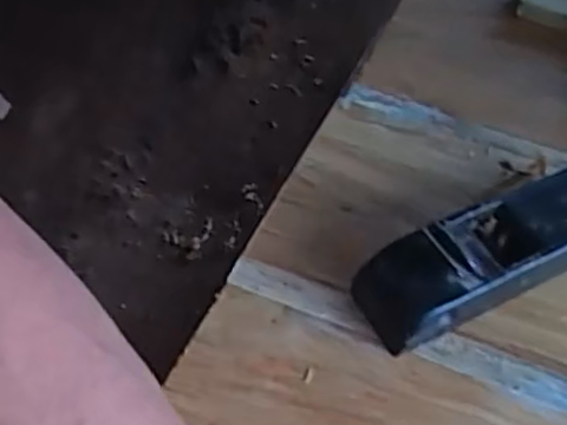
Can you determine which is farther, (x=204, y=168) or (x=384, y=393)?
(x=204, y=168)

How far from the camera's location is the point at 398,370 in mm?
499

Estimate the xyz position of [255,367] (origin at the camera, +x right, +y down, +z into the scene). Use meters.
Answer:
(-0.018, 0.100, 0.498)

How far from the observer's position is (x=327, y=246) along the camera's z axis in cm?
56.4

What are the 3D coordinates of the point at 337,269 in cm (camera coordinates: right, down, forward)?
(3.8, 4.1, 54.9)

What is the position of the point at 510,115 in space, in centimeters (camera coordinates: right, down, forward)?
(19.6, -8.4, 66.2)

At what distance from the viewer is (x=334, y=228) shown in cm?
57.6

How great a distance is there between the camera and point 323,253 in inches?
22.05

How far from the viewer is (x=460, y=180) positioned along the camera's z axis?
2.010 feet

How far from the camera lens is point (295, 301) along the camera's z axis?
0.534 metres

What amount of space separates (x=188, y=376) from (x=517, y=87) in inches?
15.50

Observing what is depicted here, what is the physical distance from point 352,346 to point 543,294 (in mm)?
143

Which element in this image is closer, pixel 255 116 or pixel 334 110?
pixel 334 110

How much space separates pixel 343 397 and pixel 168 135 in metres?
1.242

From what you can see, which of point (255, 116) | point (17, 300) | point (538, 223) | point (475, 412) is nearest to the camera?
point (17, 300)

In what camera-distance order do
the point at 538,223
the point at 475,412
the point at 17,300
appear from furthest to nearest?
1. the point at 538,223
2. the point at 475,412
3. the point at 17,300

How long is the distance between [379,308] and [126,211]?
1183mm

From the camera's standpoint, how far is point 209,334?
1.680ft

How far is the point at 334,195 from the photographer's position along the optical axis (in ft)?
1.963

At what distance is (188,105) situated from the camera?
1.646m

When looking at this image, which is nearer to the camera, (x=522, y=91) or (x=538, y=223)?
(x=538, y=223)

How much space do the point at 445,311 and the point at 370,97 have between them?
243 millimetres

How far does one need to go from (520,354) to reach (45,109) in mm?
1295
